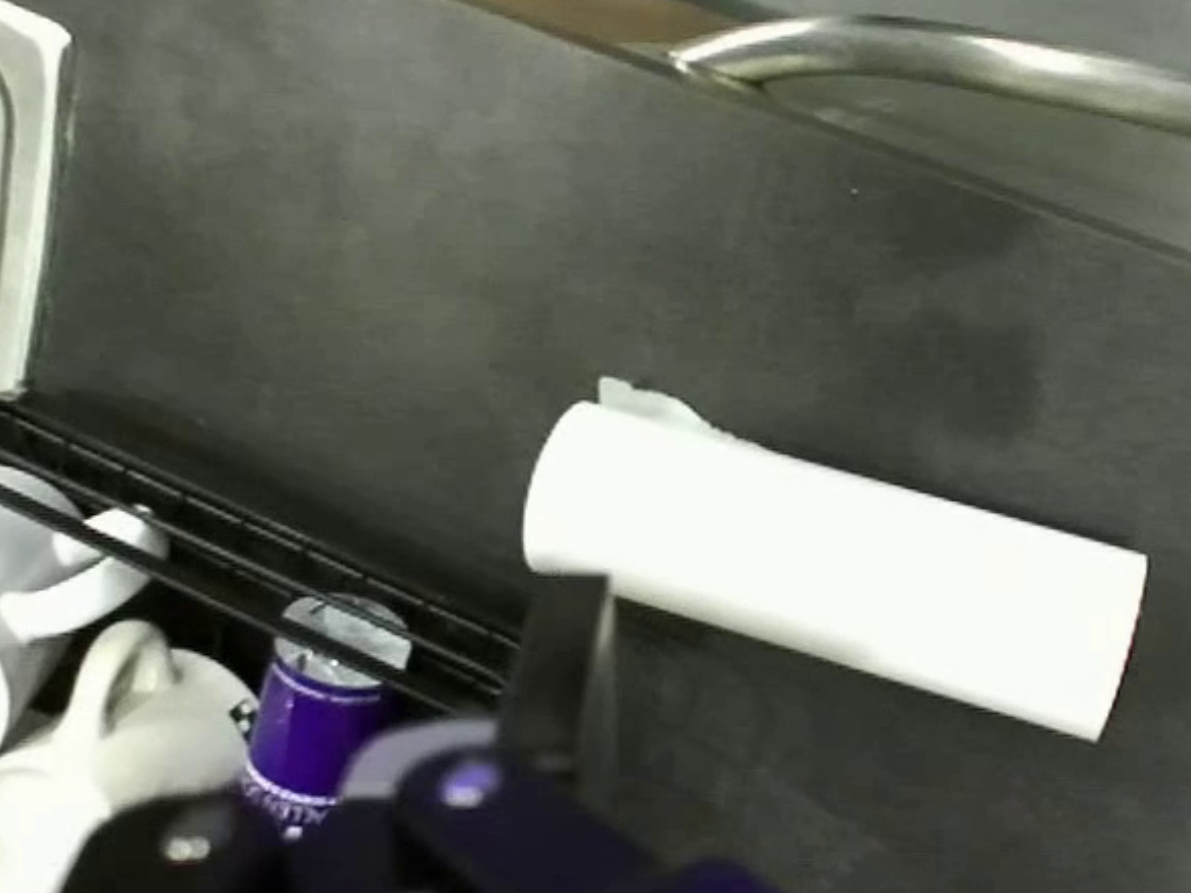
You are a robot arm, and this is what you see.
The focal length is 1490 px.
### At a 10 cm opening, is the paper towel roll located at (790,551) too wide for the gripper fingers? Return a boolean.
false

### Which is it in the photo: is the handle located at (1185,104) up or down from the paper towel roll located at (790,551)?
up

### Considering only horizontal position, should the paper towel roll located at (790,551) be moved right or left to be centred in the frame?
left

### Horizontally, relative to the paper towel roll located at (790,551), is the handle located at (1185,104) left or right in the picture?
right

